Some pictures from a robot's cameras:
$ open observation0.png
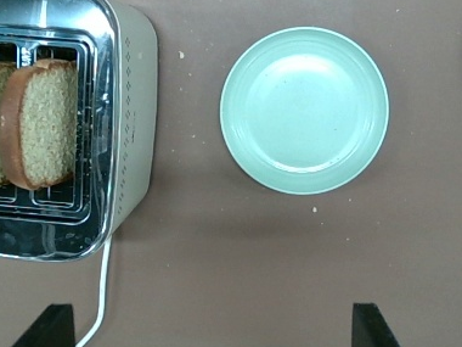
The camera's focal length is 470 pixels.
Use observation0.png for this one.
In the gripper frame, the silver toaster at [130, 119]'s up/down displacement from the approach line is 2.0 inches up.
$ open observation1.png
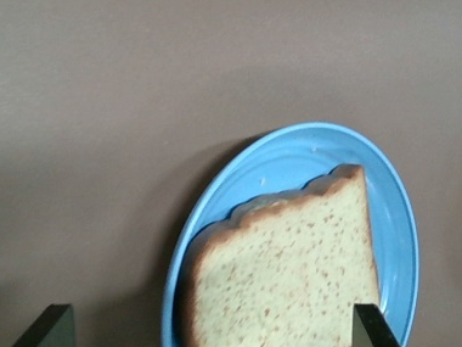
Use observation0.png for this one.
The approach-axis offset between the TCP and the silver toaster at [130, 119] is 11.6 inches.
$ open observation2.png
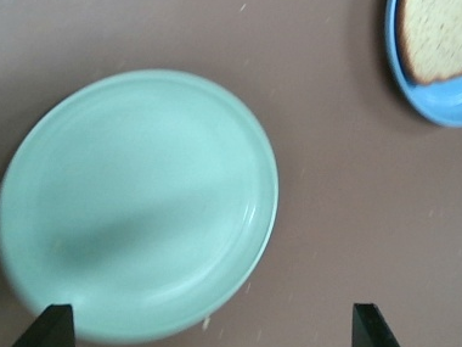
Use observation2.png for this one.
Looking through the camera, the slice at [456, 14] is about 16.8 inches away.
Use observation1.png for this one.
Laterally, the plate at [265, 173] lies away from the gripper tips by 0.9 inches right.
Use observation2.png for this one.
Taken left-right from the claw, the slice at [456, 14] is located 8.0 inches right.
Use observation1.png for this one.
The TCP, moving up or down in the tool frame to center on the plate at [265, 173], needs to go 1.2 inches up.
